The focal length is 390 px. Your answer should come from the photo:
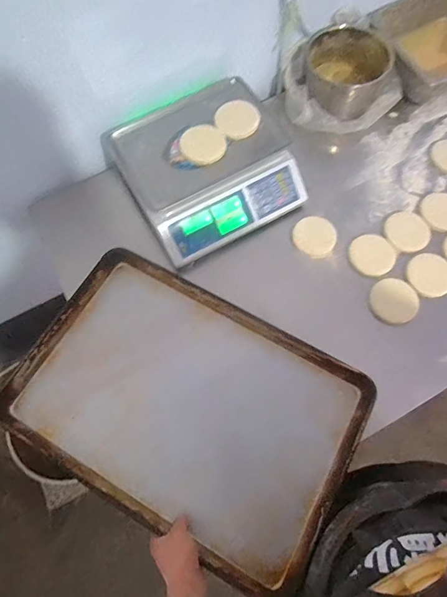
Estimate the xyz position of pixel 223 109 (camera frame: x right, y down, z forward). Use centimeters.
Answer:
(-0.1, -39.9, 82.3)

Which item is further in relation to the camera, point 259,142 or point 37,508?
point 37,508

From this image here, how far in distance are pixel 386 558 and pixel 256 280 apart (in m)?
0.592

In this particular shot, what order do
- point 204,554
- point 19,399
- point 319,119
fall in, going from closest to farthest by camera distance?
1. point 204,554
2. point 19,399
3. point 319,119

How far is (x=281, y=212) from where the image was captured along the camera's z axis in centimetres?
85.9

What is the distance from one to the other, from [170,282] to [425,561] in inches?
25.18

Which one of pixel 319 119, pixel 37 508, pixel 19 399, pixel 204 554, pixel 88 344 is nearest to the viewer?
pixel 204 554

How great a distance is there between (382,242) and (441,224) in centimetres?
14.2

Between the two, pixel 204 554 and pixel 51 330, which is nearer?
pixel 204 554

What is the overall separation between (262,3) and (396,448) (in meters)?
1.661

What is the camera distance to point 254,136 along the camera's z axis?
82.5cm

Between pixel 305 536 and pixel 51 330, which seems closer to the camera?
pixel 305 536

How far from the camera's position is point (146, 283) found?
0.839m

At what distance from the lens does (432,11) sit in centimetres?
103.9

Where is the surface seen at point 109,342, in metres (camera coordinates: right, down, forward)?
(-0.242, 0.093, 0.823)

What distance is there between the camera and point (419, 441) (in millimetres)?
1637

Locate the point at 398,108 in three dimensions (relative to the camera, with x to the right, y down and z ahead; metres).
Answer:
(0.444, -0.482, 0.984)

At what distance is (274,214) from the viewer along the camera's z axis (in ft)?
2.807

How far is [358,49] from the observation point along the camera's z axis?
0.965 m

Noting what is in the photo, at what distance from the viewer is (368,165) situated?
36.31 inches

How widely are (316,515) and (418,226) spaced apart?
24.50 inches

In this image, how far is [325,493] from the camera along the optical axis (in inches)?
25.78

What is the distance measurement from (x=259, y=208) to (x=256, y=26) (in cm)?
42.1
